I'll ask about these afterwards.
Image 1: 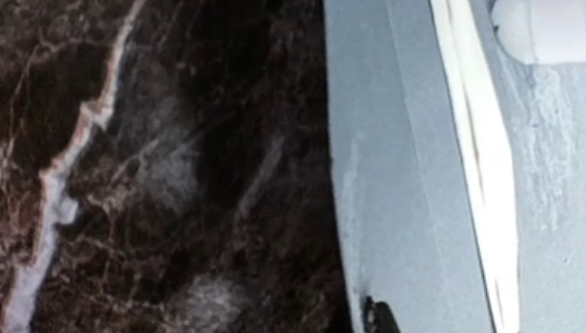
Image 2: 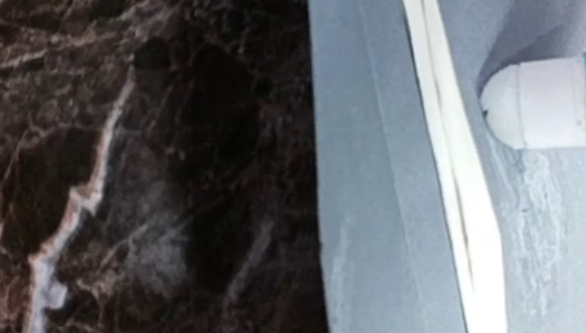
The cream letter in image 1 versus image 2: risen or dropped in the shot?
Risen

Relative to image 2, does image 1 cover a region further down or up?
Down

